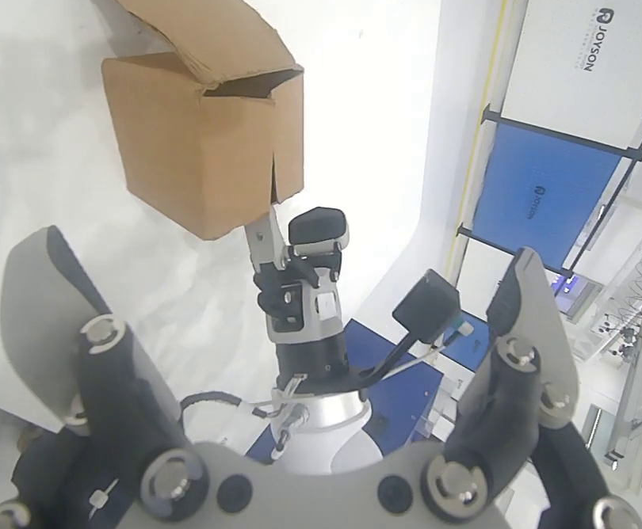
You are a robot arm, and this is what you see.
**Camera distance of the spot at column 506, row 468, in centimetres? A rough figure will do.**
7

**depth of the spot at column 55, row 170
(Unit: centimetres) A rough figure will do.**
20

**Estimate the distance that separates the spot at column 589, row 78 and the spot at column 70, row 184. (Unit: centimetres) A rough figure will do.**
315

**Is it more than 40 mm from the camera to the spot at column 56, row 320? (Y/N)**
Y

